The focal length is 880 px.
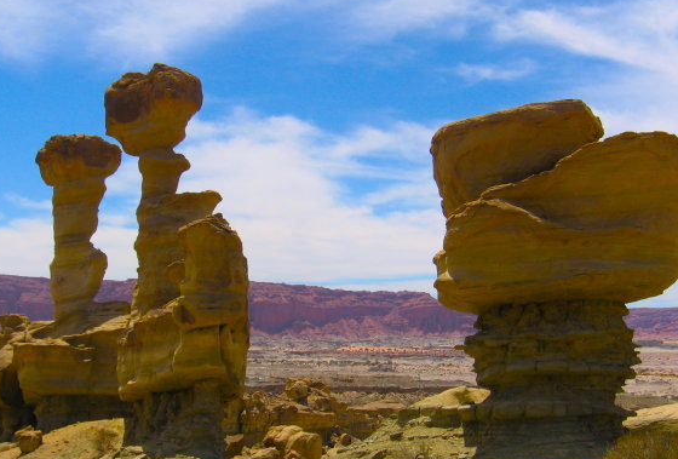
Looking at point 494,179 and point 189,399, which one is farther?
point 189,399

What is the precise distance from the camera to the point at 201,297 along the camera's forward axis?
1728cm

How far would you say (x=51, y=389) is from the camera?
23292 mm

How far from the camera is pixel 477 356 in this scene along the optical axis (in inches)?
569

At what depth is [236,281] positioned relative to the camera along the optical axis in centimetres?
1755

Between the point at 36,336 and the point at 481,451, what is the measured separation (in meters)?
16.5

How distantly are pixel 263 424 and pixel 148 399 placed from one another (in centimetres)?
596

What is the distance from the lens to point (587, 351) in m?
13.6

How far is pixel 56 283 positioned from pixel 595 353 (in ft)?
60.7

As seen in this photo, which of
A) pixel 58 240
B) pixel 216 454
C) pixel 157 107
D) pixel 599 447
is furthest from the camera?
pixel 58 240

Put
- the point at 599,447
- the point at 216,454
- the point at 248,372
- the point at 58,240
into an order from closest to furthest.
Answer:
the point at 599,447, the point at 216,454, the point at 58,240, the point at 248,372

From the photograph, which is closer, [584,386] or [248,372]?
[584,386]

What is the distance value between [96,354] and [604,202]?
14940mm

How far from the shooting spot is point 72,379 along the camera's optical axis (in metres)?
23.3

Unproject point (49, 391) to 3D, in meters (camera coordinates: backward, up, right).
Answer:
(-23.35, -4.31, -7.71)

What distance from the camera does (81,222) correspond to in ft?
90.1

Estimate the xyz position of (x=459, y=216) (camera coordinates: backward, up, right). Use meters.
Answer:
(-13.74, 0.21, 1.87)

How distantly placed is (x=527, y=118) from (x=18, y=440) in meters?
14.3

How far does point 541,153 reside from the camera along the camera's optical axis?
14245mm

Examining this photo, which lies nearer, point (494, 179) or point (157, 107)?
point (494, 179)

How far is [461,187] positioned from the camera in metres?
14.8

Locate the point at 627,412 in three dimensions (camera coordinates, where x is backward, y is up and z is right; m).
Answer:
(-13.55, -2.79, 4.40)

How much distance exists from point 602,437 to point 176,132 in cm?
1420
